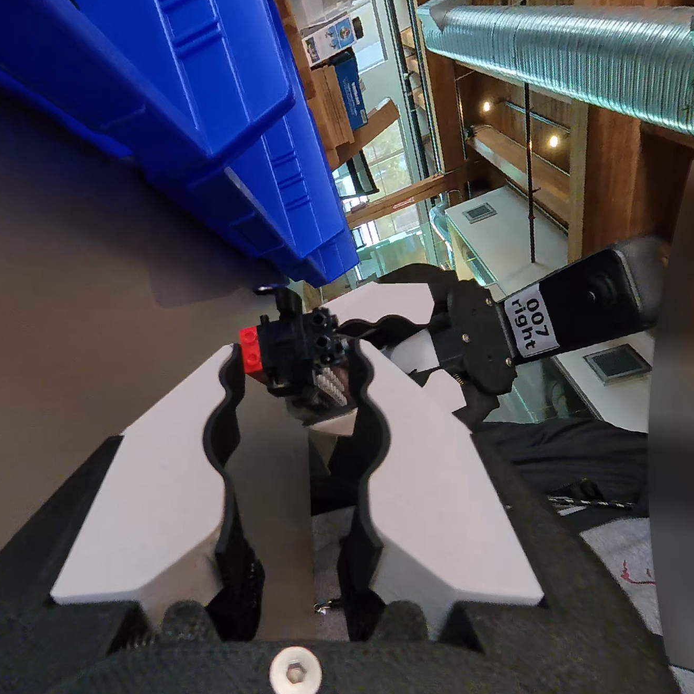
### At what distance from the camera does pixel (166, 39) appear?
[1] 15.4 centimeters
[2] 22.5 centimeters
[2]

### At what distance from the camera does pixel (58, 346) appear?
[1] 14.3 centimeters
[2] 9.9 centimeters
[1]

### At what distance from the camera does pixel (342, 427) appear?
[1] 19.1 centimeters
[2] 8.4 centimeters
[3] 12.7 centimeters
[1]

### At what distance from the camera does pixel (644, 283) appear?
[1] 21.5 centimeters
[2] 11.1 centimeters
[1]

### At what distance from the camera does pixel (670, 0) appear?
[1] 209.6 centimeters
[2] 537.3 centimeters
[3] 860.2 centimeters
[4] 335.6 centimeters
[4]

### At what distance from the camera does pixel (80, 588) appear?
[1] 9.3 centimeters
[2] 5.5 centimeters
[2]

